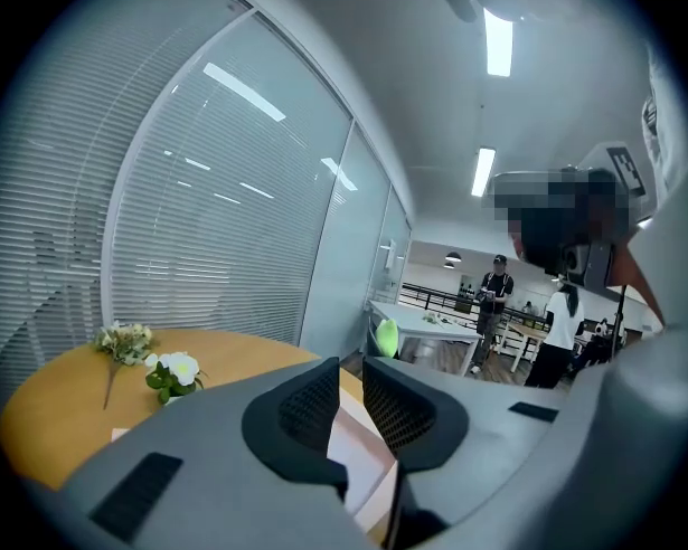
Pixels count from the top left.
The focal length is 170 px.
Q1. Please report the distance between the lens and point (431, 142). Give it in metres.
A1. 2.447 metres

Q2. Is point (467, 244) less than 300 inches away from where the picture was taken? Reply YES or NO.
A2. YES

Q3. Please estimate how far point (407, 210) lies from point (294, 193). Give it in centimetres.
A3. 291.6 centimetres

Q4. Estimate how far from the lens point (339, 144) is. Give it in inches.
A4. 47.1 inches

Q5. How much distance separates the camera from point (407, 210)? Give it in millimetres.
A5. 3255 millimetres

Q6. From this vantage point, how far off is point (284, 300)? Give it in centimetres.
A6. 111.1 centimetres

